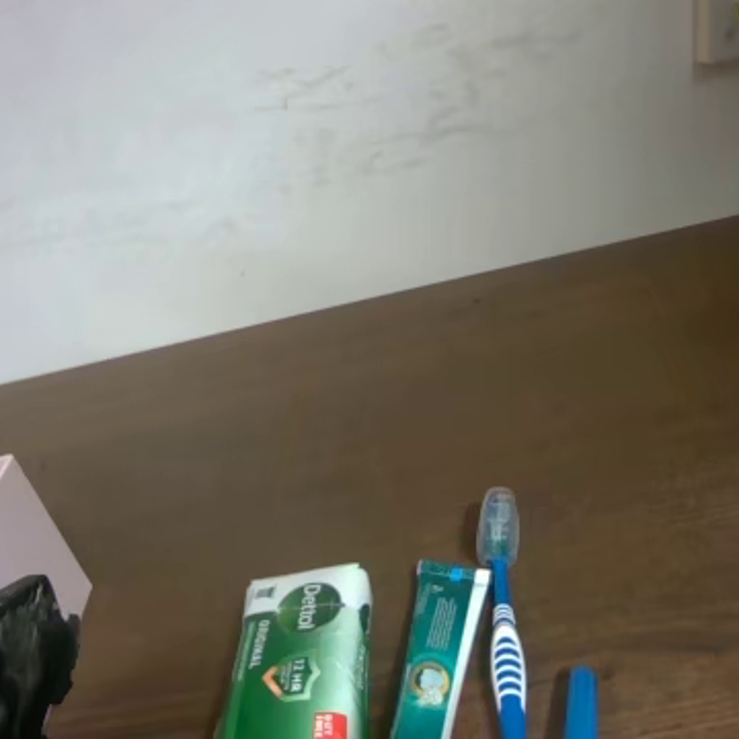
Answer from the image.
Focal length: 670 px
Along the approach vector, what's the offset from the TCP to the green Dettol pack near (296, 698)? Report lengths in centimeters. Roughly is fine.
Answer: Around 10 cm to go.
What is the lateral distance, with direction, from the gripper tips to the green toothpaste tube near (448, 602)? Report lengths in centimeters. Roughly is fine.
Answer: Roughly 3 cm right for the green toothpaste tube near (448, 602).
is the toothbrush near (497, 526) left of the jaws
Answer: no
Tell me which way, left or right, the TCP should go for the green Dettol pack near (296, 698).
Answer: Left, that's it.
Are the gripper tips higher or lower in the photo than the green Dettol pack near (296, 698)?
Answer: In the photo, the gripper tips appear higher than the green Dettol pack near (296, 698).
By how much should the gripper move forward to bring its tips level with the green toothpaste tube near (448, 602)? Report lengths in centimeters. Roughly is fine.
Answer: That'd be 15 cm.
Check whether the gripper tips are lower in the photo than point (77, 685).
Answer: No.
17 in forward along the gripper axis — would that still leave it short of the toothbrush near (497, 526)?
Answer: no
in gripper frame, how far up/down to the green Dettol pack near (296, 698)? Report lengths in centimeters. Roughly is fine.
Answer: The gripper's vertical error to the green Dettol pack near (296, 698), expressed in its own frame, is 14 cm down.
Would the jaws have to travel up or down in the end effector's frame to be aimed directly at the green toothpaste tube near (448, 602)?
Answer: In the gripper's frame, pointing straight at the green toothpaste tube near (448, 602) requires the gripper to move down.
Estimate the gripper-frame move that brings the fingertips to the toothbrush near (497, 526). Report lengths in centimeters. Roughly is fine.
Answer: In the gripper's frame, the offset from the fingertips to the toothbrush near (497, 526) is 5 cm right, 13 cm down and 18 cm forward.
